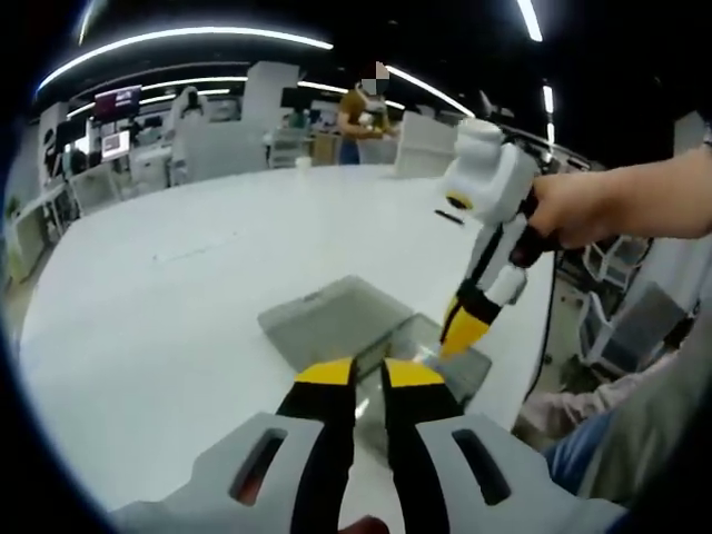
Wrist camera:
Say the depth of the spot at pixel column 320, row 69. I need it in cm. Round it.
Around 375 cm

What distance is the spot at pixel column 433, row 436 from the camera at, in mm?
Around 53 mm

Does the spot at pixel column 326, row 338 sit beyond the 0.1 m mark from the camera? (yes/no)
Yes

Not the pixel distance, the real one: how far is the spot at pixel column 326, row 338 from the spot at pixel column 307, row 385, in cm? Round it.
Around 19 cm

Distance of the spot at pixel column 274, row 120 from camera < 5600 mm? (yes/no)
Yes

